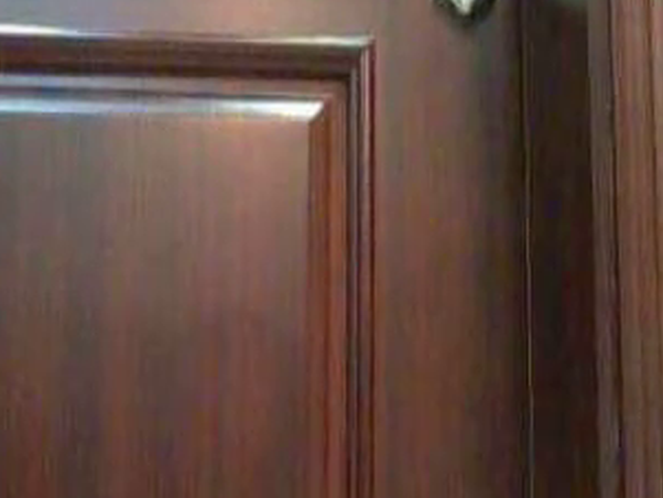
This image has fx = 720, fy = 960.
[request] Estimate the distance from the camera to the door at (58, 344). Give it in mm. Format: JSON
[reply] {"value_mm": 482}
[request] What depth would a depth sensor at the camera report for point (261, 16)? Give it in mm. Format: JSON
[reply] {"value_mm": 535}
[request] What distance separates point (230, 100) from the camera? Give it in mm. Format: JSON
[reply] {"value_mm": 528}
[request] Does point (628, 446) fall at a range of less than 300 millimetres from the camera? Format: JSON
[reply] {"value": false}
